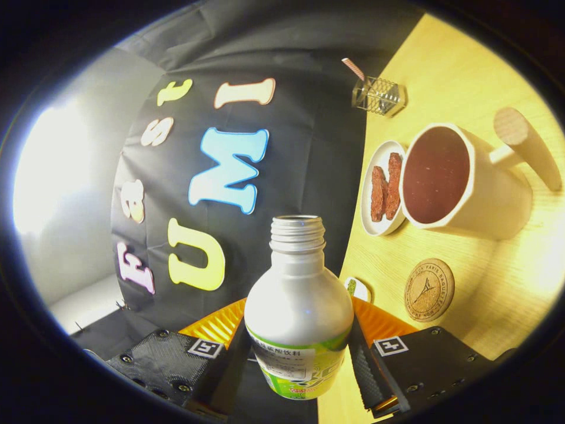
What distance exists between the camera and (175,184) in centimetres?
68.6

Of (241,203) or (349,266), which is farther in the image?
(241,203)

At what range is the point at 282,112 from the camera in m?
0.617

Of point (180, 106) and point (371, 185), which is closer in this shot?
point (371, 185)

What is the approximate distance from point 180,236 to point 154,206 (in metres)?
0.204

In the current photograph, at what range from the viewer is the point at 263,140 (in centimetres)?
63.0

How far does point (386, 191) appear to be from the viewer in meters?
0.340

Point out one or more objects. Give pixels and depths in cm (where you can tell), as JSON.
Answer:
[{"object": "bottle", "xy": [299, 306], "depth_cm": 8.5}, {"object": "cream cup", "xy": [465, 188]}, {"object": "clear holder", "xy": [379, 95]}, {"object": "round cork coaster", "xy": [429, 290], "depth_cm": 16.0}, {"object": "small white dish", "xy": [385, 159]}]

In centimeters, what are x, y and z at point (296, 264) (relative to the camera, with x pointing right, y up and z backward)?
(0.7, -3.1, -9.4)

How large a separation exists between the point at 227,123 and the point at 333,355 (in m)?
0.781

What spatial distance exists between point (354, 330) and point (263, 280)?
0.064 m

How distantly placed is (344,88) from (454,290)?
0.798 meters

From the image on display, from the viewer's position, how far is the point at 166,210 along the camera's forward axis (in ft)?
2.295

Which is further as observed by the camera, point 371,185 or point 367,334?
point 371,185

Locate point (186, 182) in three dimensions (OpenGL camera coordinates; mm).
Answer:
(-372, 131, -678)

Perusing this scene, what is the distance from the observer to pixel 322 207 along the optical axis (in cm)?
62.0

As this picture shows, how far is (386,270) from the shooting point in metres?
0.280

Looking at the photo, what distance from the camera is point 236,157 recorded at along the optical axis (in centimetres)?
64.6
